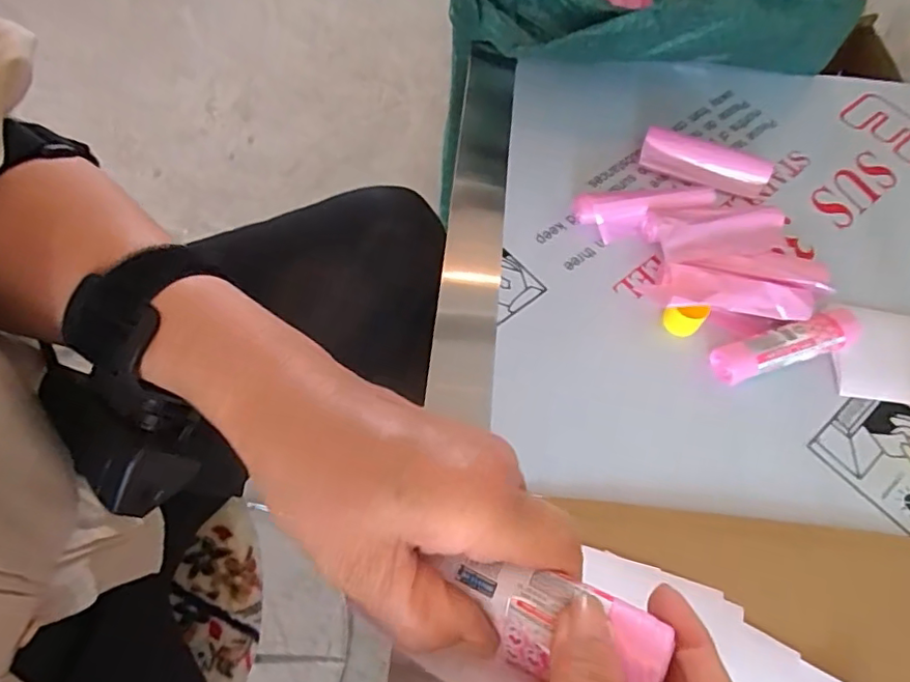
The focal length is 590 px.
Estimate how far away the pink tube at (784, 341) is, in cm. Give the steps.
Endpoints: (712, 370), (857, 322)
Real size ≈ 12.0 cm
Size in the image = √((857 - 712)² + (370 - 322)²) = 153 px
Distance from the camera = focal length · real size / size in the image = 590 · 12.0 / 153 = 46.3 cm
